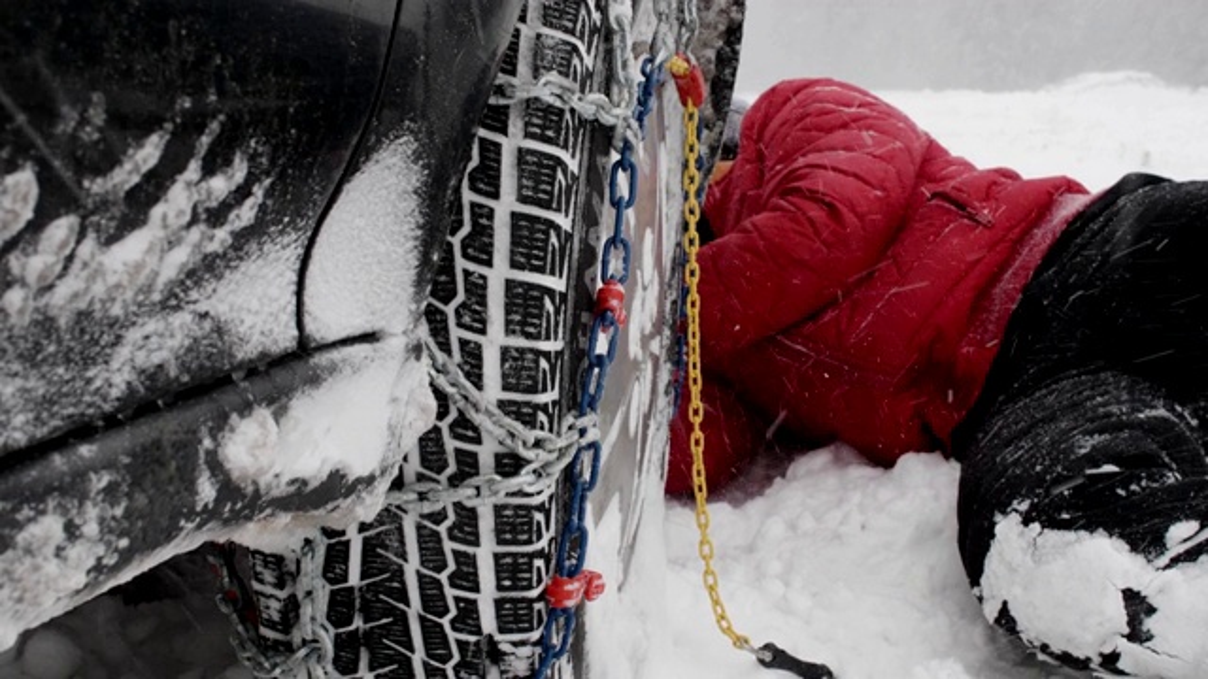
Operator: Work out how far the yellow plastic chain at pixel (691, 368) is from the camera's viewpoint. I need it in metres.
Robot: 1.14
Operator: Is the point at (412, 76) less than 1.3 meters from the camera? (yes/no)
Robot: yes
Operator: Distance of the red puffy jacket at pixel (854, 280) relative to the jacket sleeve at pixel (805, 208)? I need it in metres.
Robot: 0.10
